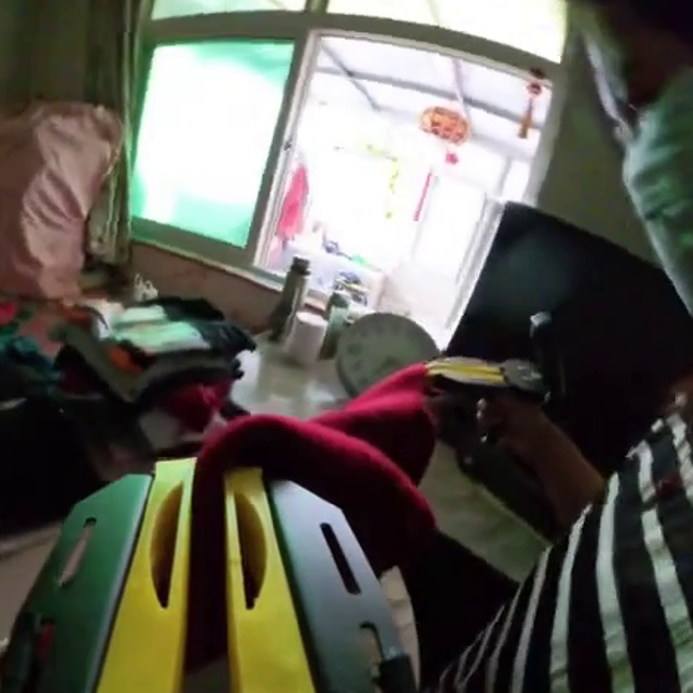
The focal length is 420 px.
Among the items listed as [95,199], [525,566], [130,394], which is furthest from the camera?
[95,199]

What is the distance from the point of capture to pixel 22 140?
148.6 cm

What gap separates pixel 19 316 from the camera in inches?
56.51

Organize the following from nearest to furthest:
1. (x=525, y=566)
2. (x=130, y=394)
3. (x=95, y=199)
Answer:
1. (x=130, y=394)
2. (x=525, y=566)
3. (x=95, y=199)

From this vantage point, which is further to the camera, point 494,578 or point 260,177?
point 260,177

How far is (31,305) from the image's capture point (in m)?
1.55

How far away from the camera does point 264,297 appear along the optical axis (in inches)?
74.23

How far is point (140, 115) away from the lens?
79.59 inches

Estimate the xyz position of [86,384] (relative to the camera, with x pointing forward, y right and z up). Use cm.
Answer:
(77.0, -55.0, -5.8)

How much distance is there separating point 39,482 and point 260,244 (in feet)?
5.49

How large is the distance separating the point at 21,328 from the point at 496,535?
1844 millimetres

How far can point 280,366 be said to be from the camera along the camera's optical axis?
4.836 ft

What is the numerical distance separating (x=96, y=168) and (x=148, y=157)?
38.4cm

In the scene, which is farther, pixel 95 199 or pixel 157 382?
pixel 95 199

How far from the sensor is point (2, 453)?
557mm

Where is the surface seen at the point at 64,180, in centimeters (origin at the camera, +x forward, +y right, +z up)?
(165.5, -124.8, 89.6)

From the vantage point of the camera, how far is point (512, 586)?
35.87 inches

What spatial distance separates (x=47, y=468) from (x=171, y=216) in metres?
1.85

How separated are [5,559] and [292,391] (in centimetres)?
99.5

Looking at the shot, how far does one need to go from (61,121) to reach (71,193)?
0.38m

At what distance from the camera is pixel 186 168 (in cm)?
209.3

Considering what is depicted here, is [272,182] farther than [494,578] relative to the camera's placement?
Yes

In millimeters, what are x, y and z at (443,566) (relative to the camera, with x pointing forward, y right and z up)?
(904, 258, -496)
